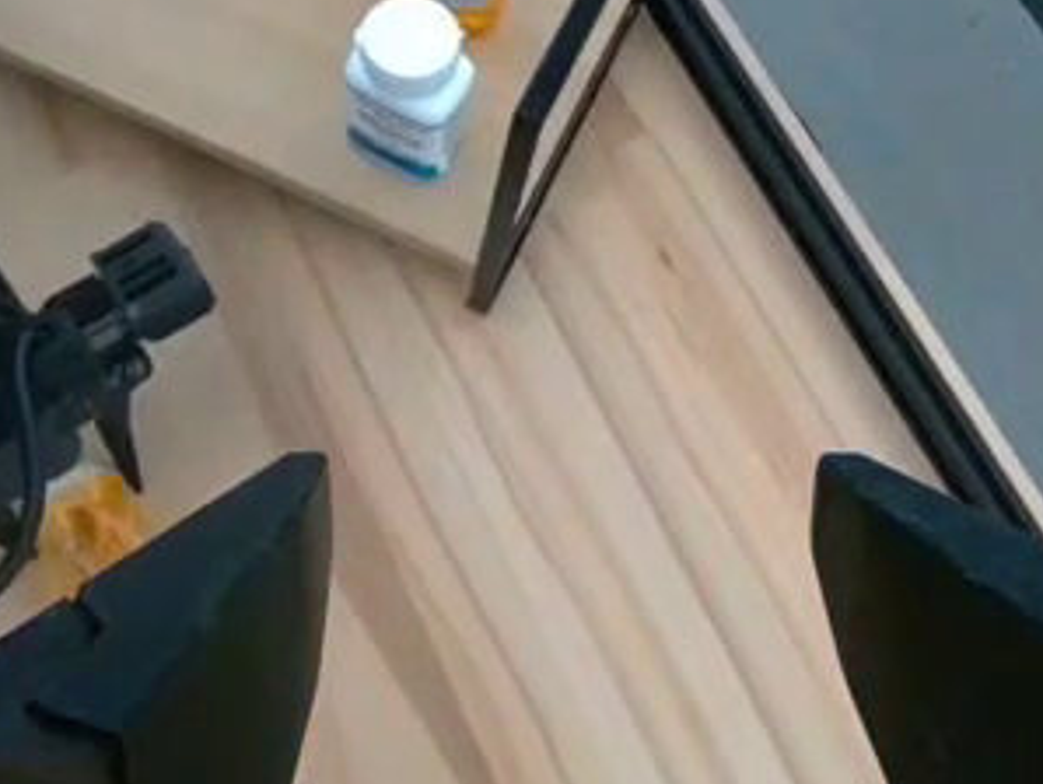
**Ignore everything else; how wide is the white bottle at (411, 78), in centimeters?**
Roughly 5.1 centimeters

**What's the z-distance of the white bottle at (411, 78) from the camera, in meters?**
Roughly 0.446 meters

